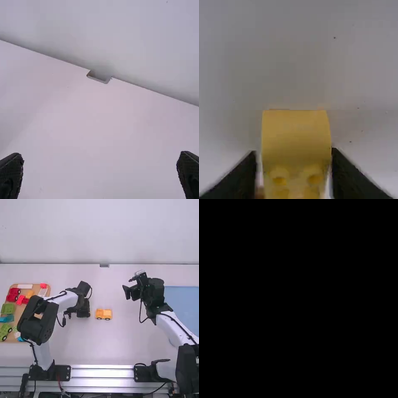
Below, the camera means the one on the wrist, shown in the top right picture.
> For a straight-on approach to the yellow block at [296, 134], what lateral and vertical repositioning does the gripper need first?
Right by 0.0 inches and up by 0.9 inches.
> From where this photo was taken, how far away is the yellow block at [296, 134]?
3.0 inches.
